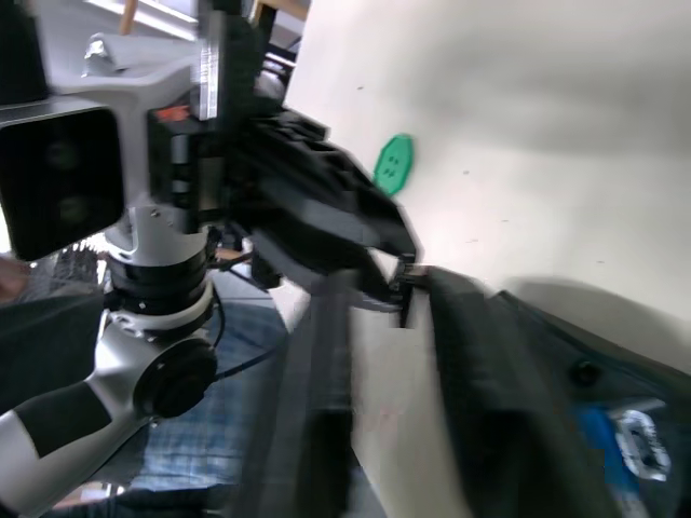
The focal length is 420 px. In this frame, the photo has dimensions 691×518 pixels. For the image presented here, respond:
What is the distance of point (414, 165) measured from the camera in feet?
0.981

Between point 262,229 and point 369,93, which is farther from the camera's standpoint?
point 369,93

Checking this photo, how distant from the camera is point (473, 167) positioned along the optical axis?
242 mm

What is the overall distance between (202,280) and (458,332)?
0.820ft

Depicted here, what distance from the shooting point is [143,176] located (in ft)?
0.478

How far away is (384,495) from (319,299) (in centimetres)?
22.7

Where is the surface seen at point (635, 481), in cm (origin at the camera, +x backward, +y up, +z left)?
(-11.9, -6.7, -8.3)

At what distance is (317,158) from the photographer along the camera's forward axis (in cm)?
12.8

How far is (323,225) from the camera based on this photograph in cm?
12.1

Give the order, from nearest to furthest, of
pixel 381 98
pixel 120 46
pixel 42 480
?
pixel 120 46, pixel 42 480, pixel 381 98

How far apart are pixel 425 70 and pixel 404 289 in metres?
0.255

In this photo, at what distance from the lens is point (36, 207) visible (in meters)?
0.118

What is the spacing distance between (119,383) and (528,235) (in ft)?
0.905

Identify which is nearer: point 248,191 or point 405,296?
point 405,296

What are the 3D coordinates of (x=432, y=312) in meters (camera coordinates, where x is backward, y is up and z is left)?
(-0.083, -0.013, -0.017)

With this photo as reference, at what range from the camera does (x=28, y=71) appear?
0.118m

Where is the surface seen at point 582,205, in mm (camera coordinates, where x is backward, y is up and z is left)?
(-176, 17, -99)

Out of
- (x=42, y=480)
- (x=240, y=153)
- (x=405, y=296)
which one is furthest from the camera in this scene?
(x=42, y=480)

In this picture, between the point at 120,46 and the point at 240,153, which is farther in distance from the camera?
the point at 120,46

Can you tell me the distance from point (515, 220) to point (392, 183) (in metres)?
0.120

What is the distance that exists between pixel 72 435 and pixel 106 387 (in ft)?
0.110

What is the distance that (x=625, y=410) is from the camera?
12.2 cm

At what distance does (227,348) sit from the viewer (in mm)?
779
